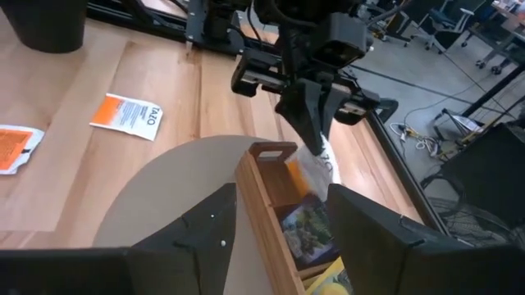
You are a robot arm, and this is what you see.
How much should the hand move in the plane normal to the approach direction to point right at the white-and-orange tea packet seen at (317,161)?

1.9 inches to the right and 2.2 inches down

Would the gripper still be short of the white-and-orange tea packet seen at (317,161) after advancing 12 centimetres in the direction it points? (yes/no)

yes

